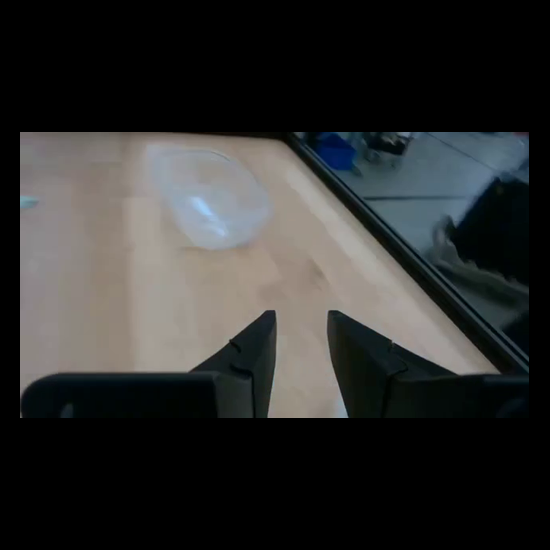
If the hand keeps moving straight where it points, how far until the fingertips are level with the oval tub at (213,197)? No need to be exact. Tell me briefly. Along the tool axis, the oval tub at (213,197) sits beyond the tool tip by 26cm.
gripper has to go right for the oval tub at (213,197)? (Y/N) N.
